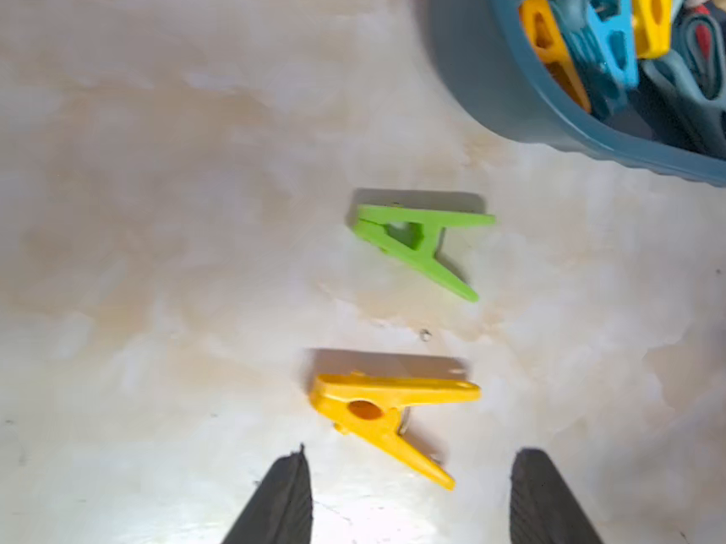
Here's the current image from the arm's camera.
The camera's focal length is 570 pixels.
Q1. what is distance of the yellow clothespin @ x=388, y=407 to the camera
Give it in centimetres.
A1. 18.3

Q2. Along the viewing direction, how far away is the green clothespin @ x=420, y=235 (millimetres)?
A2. 183

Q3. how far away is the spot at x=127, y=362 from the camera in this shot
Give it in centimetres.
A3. 16.7

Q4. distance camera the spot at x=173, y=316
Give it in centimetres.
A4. 16.9

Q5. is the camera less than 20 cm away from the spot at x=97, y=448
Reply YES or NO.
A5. YES

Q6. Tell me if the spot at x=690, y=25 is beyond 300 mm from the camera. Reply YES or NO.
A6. NO

